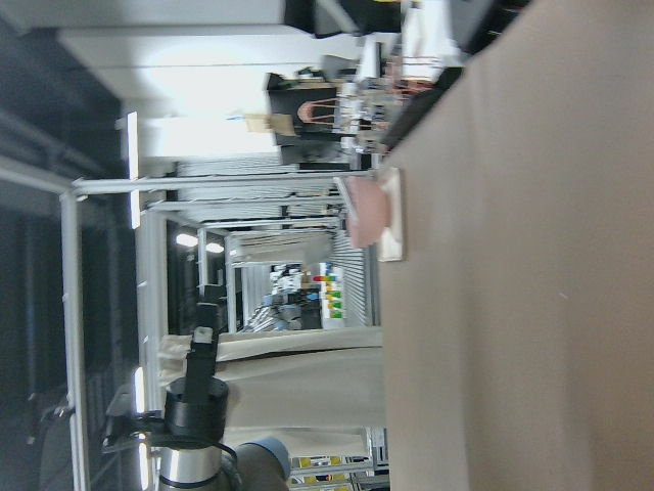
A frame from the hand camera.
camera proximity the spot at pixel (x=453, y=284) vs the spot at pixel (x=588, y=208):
The spot at pixel (x=588, y=208).
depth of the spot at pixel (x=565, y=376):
40.8 centimetres.
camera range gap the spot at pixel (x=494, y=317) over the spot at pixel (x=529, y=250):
9.6 centimetres.
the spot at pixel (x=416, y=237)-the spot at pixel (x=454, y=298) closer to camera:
The spot at pixel (x=454, y=298).
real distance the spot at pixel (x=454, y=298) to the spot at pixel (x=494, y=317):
11.9 centimetres.
